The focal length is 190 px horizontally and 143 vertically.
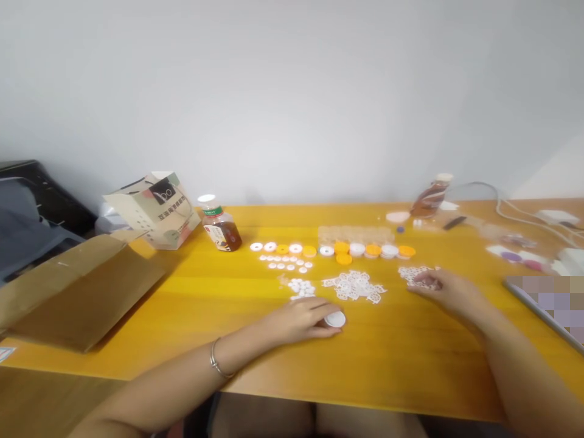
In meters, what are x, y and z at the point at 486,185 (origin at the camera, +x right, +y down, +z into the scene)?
(0.723, -0.166, 0.786)

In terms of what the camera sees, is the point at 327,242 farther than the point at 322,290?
Yes

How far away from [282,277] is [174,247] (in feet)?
1.057

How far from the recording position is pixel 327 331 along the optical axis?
11.88 inches

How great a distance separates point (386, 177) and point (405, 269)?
1089 millimetres

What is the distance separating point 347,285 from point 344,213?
1.047ft

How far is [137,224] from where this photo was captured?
43.7cm

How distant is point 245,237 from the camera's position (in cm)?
54.3

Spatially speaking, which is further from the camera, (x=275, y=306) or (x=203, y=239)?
(x=203, y=239)

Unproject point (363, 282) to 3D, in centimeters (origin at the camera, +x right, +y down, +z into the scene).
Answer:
(13.9, 16.8, 39.5)

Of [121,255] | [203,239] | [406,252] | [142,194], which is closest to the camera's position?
[121,255]

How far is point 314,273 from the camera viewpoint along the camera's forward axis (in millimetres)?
426

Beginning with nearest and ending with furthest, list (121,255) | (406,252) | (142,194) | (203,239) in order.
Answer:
(121,255) < (142,194) < (406,252) < (203,239)

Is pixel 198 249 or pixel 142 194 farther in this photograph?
pixel 198 249

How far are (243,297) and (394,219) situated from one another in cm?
50.0

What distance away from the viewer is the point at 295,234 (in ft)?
1.761

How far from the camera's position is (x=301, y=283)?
15.90 inches

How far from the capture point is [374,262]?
449 mm

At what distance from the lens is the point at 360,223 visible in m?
0.577

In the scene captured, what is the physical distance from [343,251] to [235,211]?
398 mm

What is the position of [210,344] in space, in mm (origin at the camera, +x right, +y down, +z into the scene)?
(-118, 242, 266)

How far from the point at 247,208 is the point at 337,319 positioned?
50.2 centimetres

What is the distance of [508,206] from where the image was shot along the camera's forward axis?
2.125 feet
